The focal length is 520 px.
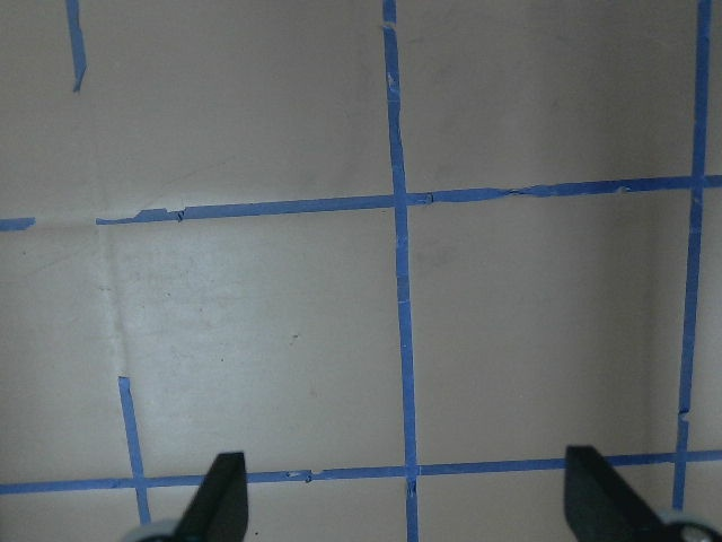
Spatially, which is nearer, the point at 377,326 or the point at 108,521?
the point at 377,326

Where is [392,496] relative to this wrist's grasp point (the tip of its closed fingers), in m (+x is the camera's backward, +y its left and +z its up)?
(-0.314, -0.014, -0.146)

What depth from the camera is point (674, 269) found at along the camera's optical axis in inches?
17.01

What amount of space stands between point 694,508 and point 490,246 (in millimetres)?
309

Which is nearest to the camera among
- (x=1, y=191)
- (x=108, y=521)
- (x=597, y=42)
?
(x=597, y=42)

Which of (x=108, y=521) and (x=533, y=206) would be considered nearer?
(x=533, y=206)

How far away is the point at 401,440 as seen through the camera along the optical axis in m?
0.46

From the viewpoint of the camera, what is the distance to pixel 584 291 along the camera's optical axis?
43.7 cm

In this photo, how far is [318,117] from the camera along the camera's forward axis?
414mm

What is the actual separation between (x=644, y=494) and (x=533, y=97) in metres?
0.36

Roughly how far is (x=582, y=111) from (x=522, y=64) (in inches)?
2.34

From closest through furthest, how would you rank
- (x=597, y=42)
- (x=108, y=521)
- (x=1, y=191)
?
(x=597, y=42), (x=1, y=191), (x=108, y=521)

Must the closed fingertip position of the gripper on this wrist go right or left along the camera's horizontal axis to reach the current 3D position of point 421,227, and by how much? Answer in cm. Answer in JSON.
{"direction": "right", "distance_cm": 3.6}

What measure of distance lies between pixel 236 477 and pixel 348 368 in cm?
32.0

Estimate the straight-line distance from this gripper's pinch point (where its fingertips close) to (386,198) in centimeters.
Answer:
29.0

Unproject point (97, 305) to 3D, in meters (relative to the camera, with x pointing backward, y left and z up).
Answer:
(-0.445, 0.225, -0.029)

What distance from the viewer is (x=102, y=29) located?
40.4 cm

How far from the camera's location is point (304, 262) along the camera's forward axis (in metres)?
0.44

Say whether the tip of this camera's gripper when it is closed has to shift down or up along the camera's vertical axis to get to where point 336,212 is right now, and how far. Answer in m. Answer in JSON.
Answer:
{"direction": "up", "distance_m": 0.105}

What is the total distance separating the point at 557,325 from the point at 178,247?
0.32 m

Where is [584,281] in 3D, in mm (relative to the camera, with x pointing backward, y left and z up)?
(-435, -184, -9)

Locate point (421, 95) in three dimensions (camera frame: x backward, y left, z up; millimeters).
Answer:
(-410, -45, 137)

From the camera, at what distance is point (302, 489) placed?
47.4 cm

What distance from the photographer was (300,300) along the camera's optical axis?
0.44 m

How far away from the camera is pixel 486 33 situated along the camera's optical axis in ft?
1.31

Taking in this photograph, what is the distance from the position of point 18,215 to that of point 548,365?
1.514 feet

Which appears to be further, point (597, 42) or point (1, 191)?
point (1, 191)
